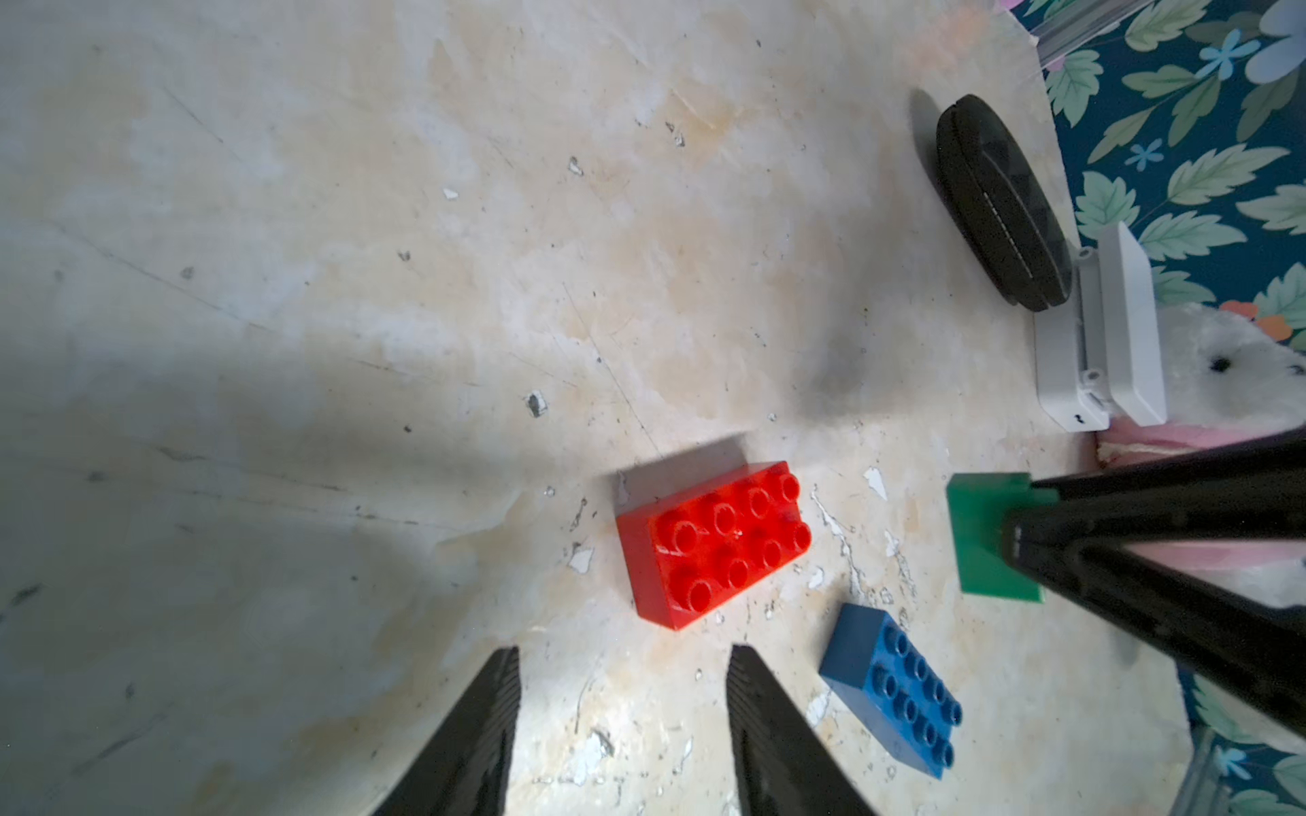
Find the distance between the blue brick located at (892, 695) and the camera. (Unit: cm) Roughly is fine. 17 cm
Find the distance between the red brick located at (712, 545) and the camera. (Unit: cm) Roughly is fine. 14 cm
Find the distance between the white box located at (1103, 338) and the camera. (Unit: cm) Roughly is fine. 35 cm
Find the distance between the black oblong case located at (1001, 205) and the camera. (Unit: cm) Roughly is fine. 30 cm
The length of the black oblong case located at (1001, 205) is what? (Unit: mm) 160 mm
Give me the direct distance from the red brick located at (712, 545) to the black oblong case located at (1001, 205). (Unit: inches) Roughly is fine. 13 in
